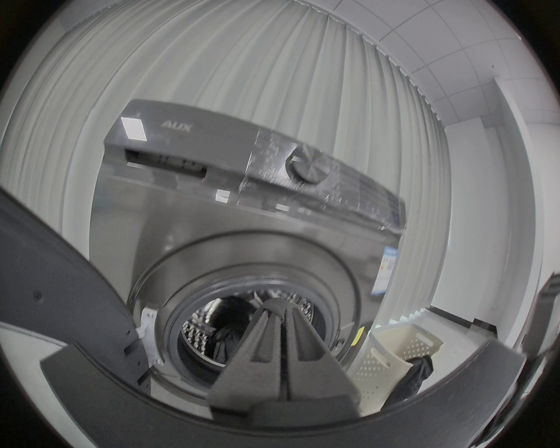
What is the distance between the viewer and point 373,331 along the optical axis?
1.641ft

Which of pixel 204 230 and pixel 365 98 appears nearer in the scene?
pixel 204 230

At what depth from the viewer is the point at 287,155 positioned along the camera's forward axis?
0.660 feet

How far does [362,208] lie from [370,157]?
0.776m

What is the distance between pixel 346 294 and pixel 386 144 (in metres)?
1.068

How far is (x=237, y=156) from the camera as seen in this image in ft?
0.574

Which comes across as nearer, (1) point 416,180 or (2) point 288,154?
(2) point 288,154

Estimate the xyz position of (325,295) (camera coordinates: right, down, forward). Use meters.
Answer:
(0.084, 0.131, 0.254)

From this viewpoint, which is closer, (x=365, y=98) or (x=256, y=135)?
(x=256, y=135)

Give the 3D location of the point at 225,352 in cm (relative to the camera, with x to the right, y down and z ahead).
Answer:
(-16.5, 39.4, 35.9)

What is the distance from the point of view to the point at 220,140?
169 millimetres

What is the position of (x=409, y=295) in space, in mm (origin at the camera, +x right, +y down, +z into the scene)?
(1246, 693, 1084)

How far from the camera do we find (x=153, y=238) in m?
0.158

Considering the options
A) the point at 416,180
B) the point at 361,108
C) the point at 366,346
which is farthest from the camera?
the point at 416,180

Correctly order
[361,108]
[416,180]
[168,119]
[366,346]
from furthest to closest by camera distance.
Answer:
[416,180] > [361,108] > [366,346] > [168,119]

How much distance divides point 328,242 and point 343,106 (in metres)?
0.895

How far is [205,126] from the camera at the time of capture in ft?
0.539

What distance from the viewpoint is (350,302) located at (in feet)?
0.901

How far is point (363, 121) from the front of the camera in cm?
76.2

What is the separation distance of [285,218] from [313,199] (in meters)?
0.048

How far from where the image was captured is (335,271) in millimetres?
253

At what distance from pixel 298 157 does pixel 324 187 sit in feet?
0.193

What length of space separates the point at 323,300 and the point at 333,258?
8.1cm
